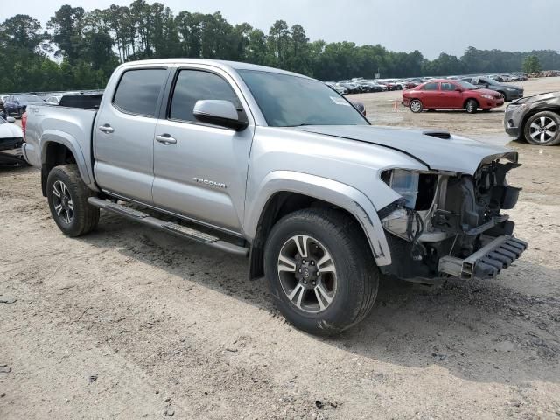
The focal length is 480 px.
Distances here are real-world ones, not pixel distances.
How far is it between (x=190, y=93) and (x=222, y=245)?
54.5 inches

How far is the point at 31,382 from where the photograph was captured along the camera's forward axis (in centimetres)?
287

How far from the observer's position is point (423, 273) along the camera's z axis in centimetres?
303

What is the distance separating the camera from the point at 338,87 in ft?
190

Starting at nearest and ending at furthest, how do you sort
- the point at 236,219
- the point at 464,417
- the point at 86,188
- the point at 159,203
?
the point at 464,417 < the point at 236,219 < the point at 159,203 < the point at 86,188

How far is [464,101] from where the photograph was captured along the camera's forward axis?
22.8m

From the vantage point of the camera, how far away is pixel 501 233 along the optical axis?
365 centimetres

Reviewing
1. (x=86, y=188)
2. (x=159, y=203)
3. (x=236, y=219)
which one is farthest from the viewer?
(x=86, y=188)

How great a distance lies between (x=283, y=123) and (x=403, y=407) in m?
2.14

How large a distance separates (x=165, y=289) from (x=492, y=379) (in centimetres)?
259

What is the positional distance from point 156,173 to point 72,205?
163 cm

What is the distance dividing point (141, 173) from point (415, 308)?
265 cm

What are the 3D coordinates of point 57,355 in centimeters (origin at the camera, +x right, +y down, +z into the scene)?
(-144, 94, 314)

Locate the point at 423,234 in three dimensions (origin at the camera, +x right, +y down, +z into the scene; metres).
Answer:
(0.87, 0.15, 2.96)

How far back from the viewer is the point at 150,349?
3.21 metres

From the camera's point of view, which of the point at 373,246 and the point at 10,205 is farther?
the point at 10,205

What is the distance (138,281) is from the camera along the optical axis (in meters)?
4.31

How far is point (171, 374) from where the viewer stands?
295 cm

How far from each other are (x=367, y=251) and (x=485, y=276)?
2.34 feet

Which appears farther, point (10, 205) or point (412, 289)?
point (10, 205)

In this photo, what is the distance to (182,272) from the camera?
4508 millimetres

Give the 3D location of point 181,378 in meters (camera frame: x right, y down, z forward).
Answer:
(-0.59, 1.01, 2.90)
